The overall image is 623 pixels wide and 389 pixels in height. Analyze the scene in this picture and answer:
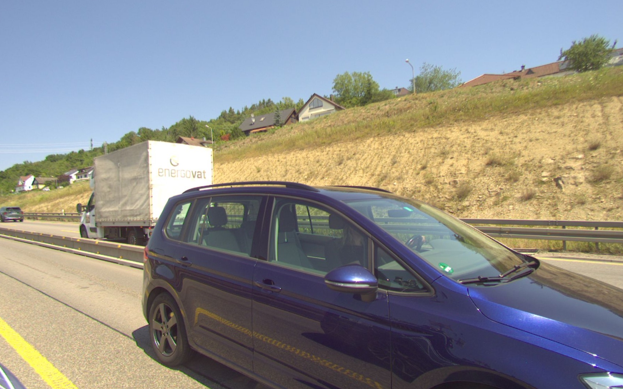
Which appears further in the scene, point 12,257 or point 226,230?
point 12,257

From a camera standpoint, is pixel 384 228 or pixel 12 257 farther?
pixel 12 257

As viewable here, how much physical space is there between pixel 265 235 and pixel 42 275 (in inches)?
267

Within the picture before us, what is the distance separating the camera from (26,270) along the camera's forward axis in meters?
8.43

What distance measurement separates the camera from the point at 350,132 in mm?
29779

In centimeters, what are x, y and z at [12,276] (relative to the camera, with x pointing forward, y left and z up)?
(773, 660, -175)

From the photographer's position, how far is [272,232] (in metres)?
4.12

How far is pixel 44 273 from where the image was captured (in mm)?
8013

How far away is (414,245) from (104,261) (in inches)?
362

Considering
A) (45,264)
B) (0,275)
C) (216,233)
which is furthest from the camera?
(45,264)

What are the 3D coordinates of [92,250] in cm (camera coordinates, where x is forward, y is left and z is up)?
(1024, 633, -157)

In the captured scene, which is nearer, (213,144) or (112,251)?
(112,251)

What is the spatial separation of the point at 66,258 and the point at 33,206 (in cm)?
6865

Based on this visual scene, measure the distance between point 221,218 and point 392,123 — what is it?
2444cm

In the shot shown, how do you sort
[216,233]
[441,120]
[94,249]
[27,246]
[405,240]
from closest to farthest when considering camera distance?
[405,240]
[216,233]
[94,249]
[27,246]
[441,120]

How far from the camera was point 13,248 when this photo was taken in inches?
524

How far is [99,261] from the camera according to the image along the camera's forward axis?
9659 millimetres

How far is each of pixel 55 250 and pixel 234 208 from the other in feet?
41.3

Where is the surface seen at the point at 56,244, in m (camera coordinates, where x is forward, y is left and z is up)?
(12.47, 9.01, -1.73)

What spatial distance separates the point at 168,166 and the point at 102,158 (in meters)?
4.10

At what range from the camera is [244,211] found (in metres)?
2.80

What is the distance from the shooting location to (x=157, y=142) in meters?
10.1

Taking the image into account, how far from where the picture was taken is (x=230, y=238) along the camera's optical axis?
473cm
